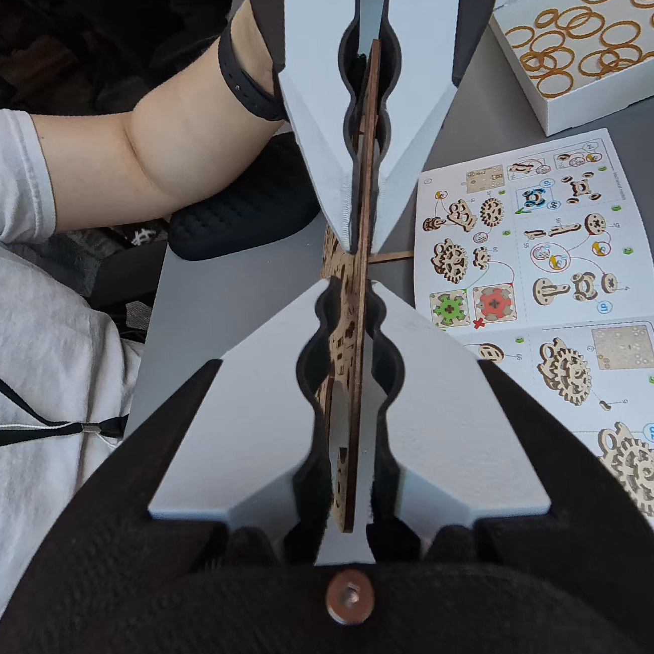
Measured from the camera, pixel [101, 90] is 259.7 cm away.
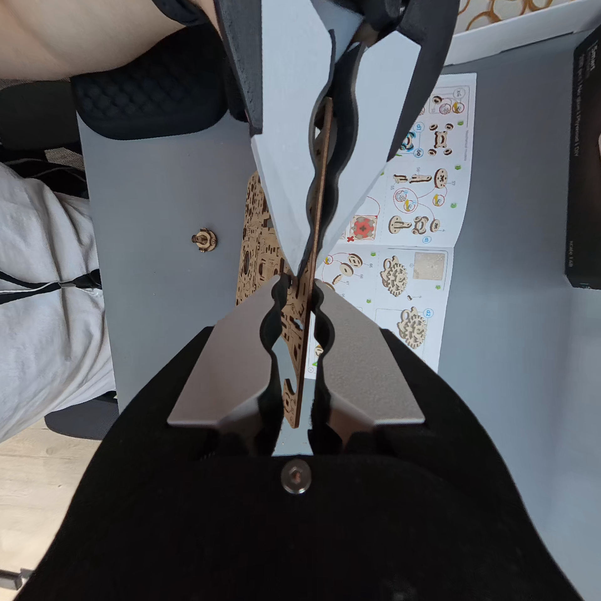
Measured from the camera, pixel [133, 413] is 6.6 cm away.
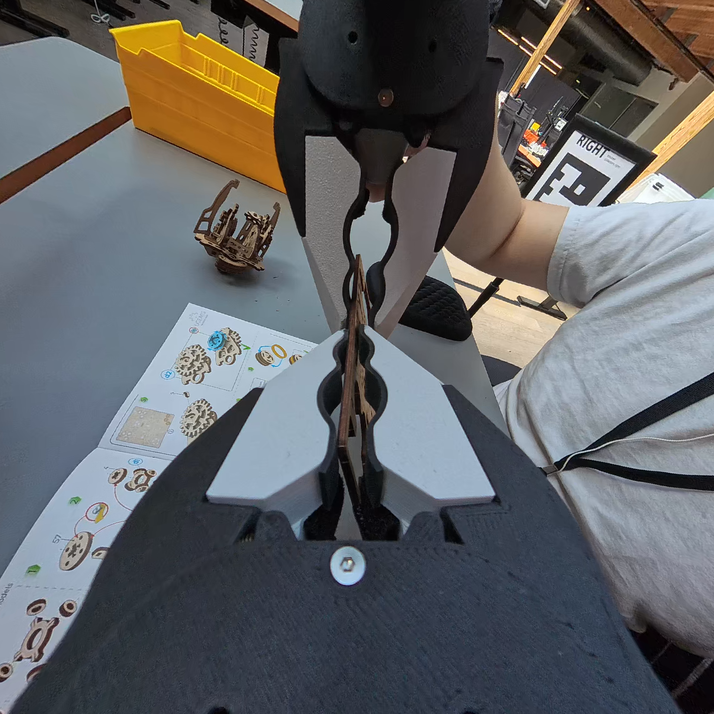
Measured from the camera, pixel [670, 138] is 352.2 cm away.
